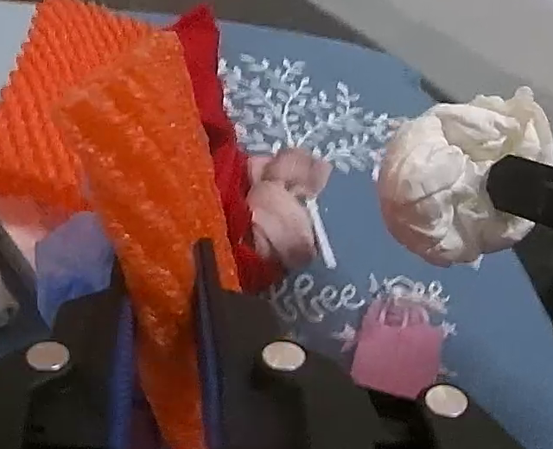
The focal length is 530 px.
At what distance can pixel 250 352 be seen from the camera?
0.288ft

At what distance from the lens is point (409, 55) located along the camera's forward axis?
0.710 meters

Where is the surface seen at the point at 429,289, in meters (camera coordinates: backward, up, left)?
(-0.289, -0.038, -0.086)

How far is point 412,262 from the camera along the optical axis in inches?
11.87

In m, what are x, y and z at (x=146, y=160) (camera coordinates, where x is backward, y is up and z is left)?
(-0.100, 0.012, 0.025)

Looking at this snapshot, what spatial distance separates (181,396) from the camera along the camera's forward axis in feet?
0.376

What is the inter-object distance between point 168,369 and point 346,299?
170 millimetres

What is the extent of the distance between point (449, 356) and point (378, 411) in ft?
0.631

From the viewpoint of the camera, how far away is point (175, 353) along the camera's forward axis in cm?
10.9

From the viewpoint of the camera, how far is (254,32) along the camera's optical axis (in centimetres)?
47.0

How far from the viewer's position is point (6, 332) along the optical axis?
0.204 metres

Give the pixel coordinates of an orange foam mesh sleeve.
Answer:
[160,184]

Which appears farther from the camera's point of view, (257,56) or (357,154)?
(257,56)

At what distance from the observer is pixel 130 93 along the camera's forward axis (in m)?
0.099

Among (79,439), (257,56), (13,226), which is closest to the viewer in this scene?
(79,439)

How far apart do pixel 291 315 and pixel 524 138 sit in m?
0.134

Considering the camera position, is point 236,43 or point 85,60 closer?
point 85,60

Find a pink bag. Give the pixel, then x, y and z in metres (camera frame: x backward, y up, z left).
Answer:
(398, 343), at (-0.231, -0.054, -0.056)
